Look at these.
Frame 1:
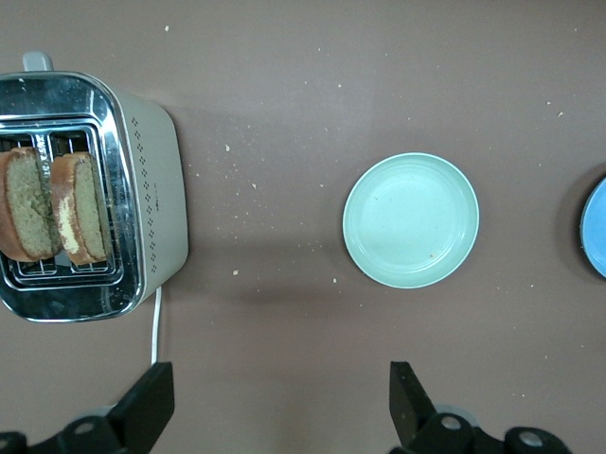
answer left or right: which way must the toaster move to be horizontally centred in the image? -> Right
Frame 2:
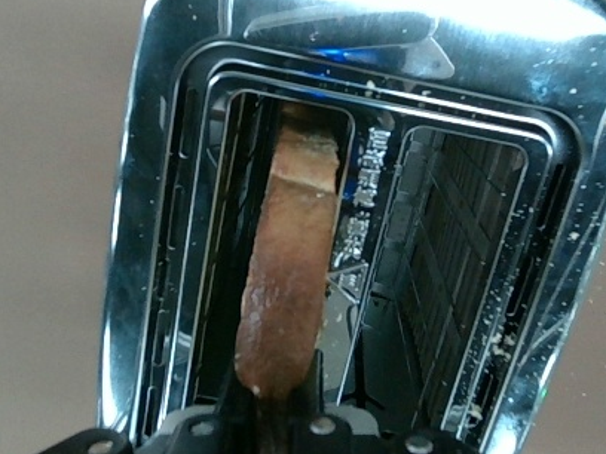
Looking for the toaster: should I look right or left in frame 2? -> Right
